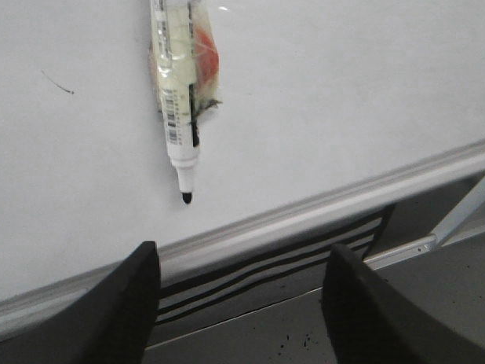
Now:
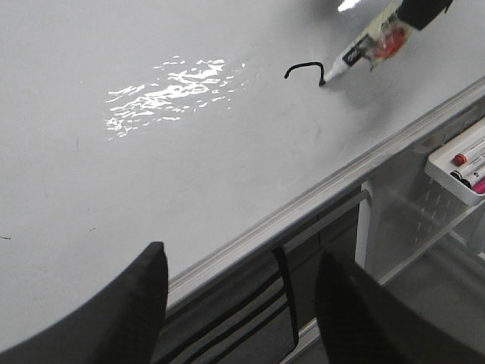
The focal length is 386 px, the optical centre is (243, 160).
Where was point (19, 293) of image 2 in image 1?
[78, 175]
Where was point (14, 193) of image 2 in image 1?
[90, 24]
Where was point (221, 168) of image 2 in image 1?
[399, 66]
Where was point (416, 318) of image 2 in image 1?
on the gripper
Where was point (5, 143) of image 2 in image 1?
out of view
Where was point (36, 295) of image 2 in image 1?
[101, 182]
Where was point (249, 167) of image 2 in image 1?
[438, 75]
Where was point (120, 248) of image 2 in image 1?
[224, 147]
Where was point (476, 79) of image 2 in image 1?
out of view
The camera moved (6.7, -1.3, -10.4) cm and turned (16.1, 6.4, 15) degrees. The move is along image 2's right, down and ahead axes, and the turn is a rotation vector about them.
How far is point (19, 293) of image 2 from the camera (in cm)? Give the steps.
In image 1: (78, 175)
Lens distortion: small
With the camera's turn undone = (78, 175) rotated by (-16.1, -6.4, -15) degrees = (36, 346)
Disparity in y = 346 − 293 = 53 px
Pixels from centre = 346 − 160 = 186 px
Depth = (focal length × move down − pixels from centre × move ahead) / disparity = (386 × (-1.3) − 186 × (-10.4)) / 53 = (-501.8 − (-1934.4)) / 53 = 1432.6 / 53 = 27.0 cm
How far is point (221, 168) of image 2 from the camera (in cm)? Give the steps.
In image 1: (399, 66)
Lens distortion: small
With the camera's turn undone = (399, 66) rotated by (-16.1, -6.4, -15) degrees = (333, 148)
Disparity in x = 333 − 221 = 112 px
Pixels from centre = 333 − 243 = 90 px
Depth = (focal length × move right − pixels from centre × move ahead) / disparity = (386 × 6.7 − 90 × (-10.4)) / 112 = (2586.2 − (-936)) / 112 = 3522.2 / 112 = 31.4 cm
